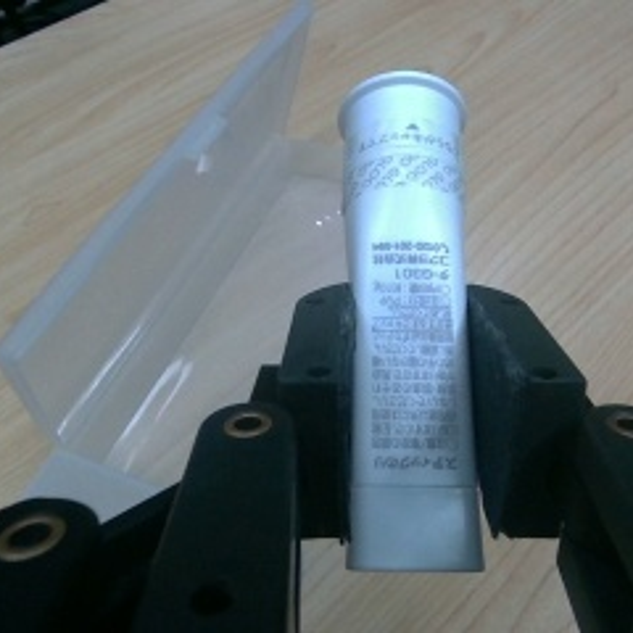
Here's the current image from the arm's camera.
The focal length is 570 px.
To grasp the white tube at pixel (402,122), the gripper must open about 19mm.
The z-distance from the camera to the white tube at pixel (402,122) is 119mm.
